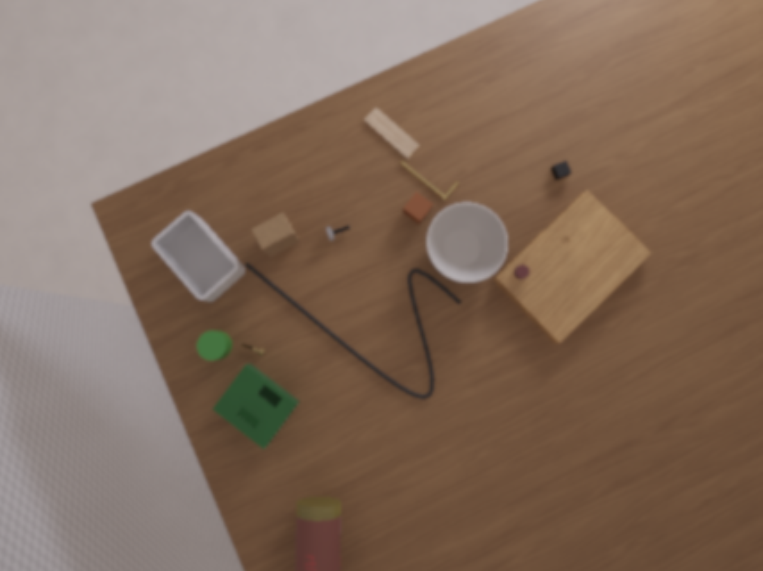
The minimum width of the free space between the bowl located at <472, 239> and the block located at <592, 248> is 14mm.
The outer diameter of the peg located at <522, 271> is 17mm.
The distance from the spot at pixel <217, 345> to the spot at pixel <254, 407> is 90mm.
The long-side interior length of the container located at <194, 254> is 92mm.
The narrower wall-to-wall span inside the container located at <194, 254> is 57mm.
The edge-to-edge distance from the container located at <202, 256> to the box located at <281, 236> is 37mm.
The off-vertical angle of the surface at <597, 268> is 90 degrees.
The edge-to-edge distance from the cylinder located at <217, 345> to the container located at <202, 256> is 39mm.
